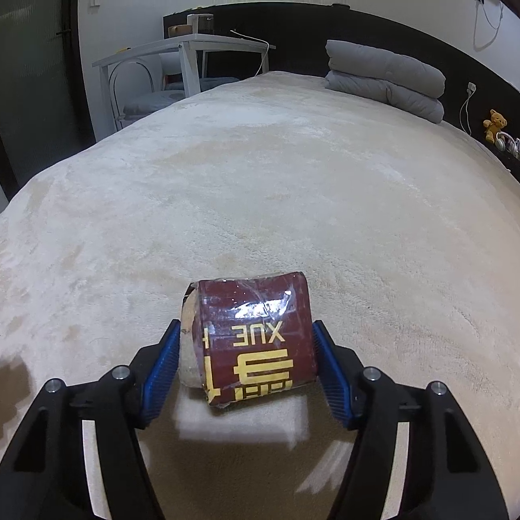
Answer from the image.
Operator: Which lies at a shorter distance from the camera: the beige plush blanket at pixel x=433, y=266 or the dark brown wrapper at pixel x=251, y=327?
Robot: the dark brown wrapper
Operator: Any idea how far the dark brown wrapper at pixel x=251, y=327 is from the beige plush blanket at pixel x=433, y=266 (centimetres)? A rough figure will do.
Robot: roughly 17 centimetres
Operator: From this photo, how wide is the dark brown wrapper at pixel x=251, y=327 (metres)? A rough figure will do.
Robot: roughly 0.05 metres
